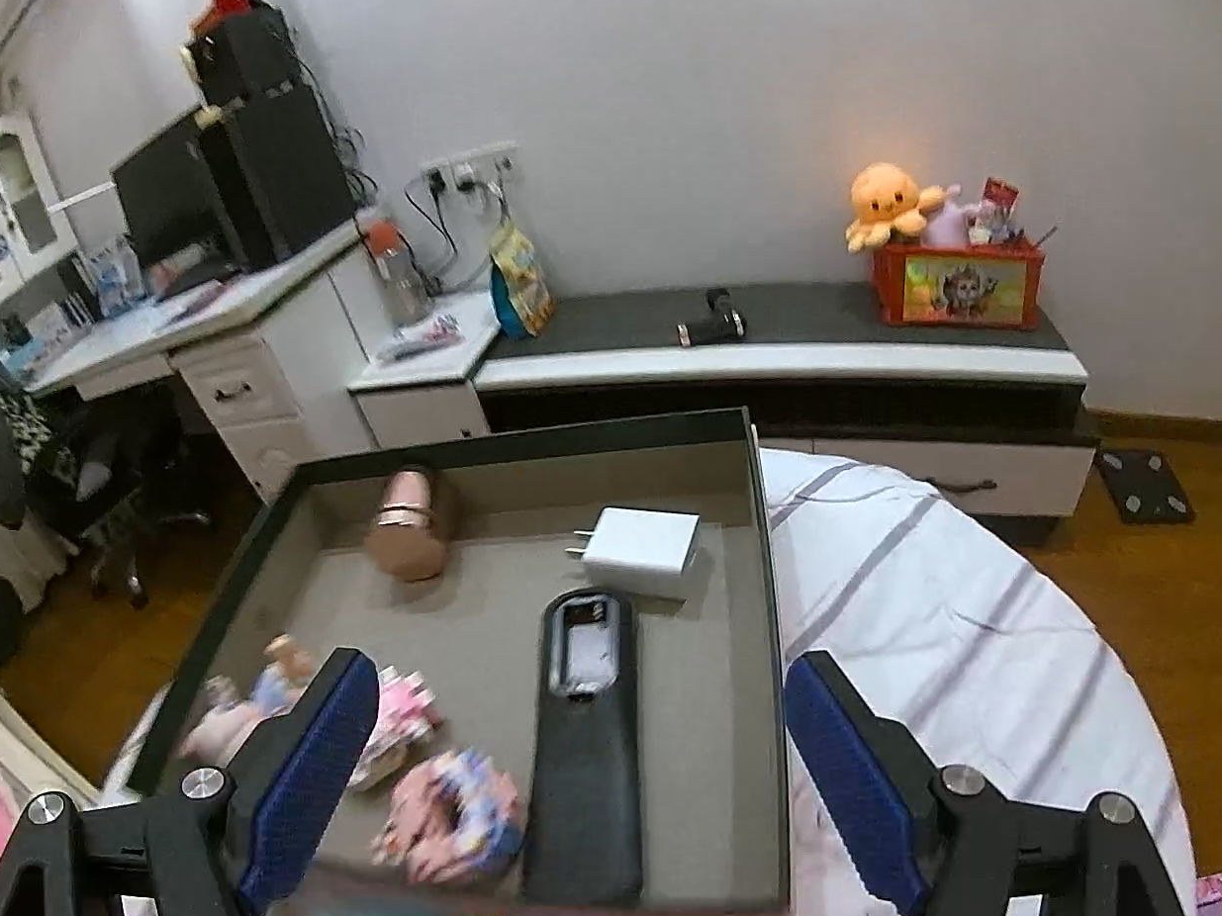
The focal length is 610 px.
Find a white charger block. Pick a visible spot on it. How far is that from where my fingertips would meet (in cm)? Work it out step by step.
Where the fingertips would meet: pixel (582, 667), depth ≈ 12.9 cm
White charger block: pixel (641, 551), depth ≈ 28.6 cm
Forward = object depth - fingertip depth = 28.6 - 12.9 = 15.7 cm
Right of the fingertips ≈ 2.9 cm
Down from the fingertips ≈ -1.2 cm
Straight-line distance = √(forward² + right² + down²) = √(15.7² + 2.9² + (-1.2)²) = 16.0 cm
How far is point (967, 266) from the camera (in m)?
0.879
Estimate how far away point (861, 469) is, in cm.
33.1
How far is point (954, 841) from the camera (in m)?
0.058
